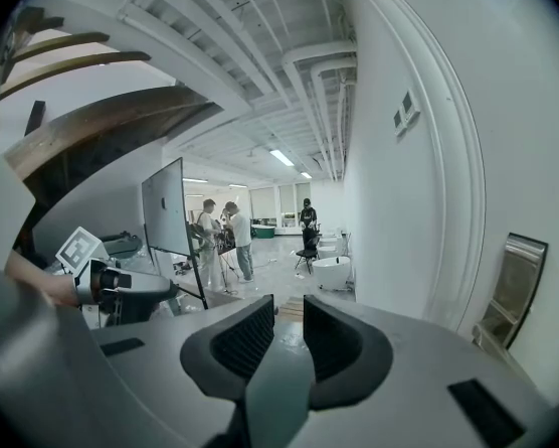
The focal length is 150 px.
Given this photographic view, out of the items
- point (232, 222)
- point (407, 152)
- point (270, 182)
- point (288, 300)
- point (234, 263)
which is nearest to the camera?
point (407, 152)

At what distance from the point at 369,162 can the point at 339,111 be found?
77.6 centimetres

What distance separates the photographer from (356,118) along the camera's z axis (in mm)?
1255

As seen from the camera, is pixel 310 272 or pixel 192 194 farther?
pixel 192 194

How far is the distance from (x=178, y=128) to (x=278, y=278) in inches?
126.89

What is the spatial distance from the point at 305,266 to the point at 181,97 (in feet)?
12.048

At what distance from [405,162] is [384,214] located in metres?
0.420

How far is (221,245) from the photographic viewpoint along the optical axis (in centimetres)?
278.1

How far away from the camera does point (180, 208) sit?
124.4 cm

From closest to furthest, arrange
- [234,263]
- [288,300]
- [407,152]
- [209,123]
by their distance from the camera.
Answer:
[407,152] < [209,123] < [288,300] < [234,263]

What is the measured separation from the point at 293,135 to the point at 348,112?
1245 millimetres

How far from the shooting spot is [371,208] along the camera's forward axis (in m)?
1.141

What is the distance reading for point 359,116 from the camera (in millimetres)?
1102

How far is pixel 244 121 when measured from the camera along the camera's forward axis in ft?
5.369

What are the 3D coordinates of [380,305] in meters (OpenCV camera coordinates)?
(0.625, 0.512, 0.772)

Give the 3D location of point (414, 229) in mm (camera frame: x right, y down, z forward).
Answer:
(461, 19, 412)

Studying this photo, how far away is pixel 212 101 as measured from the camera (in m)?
1.242

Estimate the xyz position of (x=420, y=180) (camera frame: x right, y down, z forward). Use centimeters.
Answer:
(42.8, -13.0, 34.7)

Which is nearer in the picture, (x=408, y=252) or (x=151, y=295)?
(x=151, y=295)

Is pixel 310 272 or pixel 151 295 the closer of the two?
pixel 151 295

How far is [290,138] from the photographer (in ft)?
8.823

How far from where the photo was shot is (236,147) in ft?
9.554

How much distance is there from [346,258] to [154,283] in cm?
282.8
